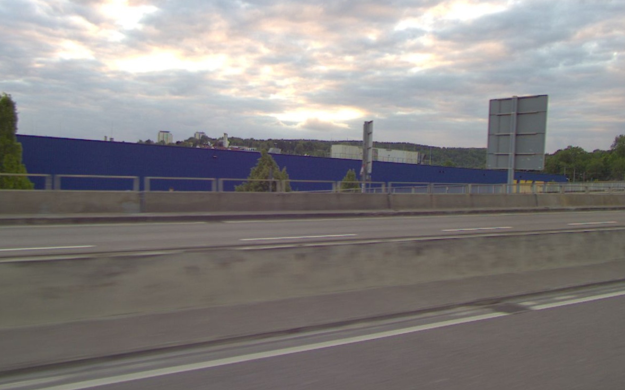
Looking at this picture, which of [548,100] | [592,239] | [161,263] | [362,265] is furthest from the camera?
[548,100]

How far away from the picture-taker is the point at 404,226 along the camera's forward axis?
15089mm

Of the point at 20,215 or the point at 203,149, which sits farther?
the point at 203,149

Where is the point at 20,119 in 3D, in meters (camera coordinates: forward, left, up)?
(42.45, 24.69, 6.16)

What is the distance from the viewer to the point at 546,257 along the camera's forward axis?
29.3ft

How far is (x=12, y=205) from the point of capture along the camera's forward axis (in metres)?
12.5

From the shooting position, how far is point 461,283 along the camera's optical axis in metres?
7.34

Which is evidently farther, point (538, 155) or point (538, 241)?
point (538, 155)

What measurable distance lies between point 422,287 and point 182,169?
51.9m

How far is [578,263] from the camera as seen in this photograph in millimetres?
9353

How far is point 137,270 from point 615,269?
8030 mm

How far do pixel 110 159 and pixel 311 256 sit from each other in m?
49.4

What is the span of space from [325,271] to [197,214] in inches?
357

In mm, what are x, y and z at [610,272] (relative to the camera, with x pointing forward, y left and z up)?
(8943, -4864, -1220)

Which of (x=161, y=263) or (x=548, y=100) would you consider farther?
(x=548, y=100)

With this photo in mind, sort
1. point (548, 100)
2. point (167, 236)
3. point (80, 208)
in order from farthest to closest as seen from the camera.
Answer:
point (548, 100)
point (80, 208)
point (167, 236)

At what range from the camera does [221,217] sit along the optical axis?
1506 centimetres

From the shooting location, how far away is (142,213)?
562 inches

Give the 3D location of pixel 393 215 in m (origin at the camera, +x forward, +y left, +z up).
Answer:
(18.88, -2.85, -0.69)

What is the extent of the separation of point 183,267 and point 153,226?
8.10 meters

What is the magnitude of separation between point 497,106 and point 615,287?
21.2 m

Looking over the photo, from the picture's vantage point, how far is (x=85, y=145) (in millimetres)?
49441

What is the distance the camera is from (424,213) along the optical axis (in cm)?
1990
